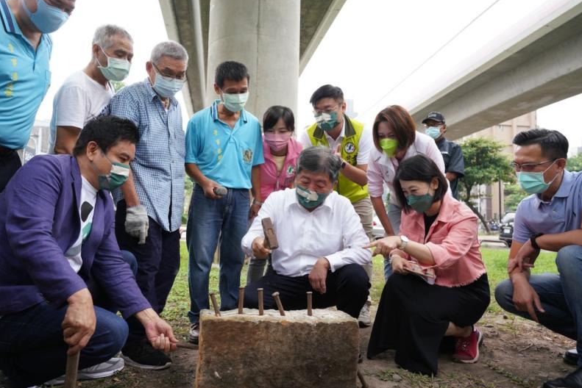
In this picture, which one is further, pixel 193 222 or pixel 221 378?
pixel 193 222

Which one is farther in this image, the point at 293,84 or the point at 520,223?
the point at 293,84

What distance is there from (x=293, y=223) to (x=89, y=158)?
141cm

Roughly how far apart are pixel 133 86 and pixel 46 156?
120 cm

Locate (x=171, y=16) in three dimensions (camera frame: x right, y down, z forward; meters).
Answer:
(-3.20, -4.77, 12.68)

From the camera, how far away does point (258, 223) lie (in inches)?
129

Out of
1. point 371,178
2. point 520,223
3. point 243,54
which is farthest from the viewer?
point 243,54

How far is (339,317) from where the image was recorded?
2.63m

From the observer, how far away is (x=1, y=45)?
99.1 inches

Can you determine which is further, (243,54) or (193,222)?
(243,54)

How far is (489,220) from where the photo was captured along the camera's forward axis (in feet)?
132

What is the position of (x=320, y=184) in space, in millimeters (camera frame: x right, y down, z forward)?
(194, -66, 3162)

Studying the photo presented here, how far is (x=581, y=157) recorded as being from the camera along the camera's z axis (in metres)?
45.3

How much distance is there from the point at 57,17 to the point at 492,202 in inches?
1944

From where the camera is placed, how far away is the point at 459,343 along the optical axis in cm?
341

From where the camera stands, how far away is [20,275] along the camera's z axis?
7.09 feet

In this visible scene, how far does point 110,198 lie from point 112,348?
79 centimetres

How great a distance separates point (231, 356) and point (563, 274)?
204cm

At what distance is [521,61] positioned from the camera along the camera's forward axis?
39.1 ft

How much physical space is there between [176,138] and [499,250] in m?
13.6

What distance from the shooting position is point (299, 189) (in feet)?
10.5

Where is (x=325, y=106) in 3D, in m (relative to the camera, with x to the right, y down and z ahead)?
(0.29, -0.74, 4.04)

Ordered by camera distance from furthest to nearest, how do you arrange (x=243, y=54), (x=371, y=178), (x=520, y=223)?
(x=243, y=54), (x=371, y=178), (x=520, y=223)
